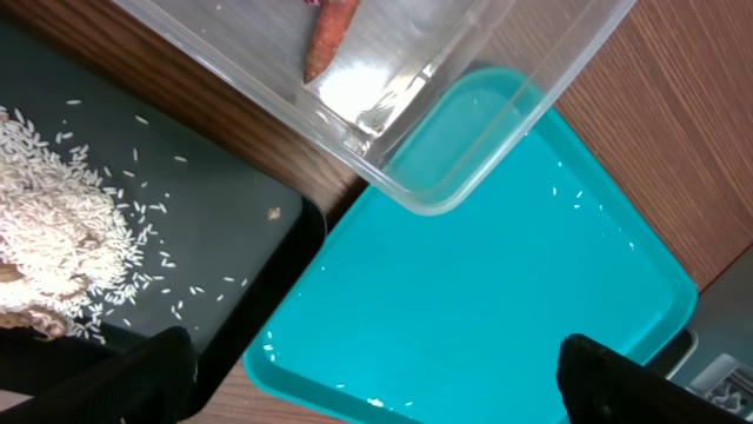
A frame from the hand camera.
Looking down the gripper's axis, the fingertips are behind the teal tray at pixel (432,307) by 19.1 cm.
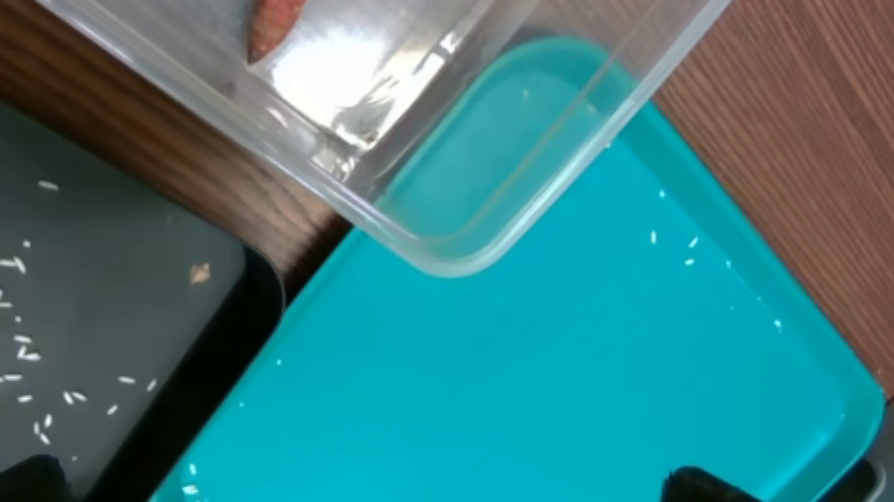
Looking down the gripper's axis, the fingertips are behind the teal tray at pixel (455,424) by 19.1 cm.
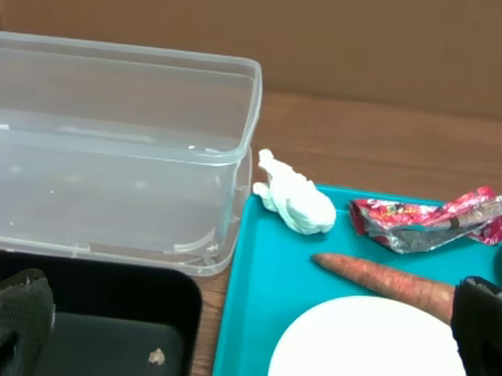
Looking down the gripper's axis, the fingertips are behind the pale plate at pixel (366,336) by 9.1 cm.
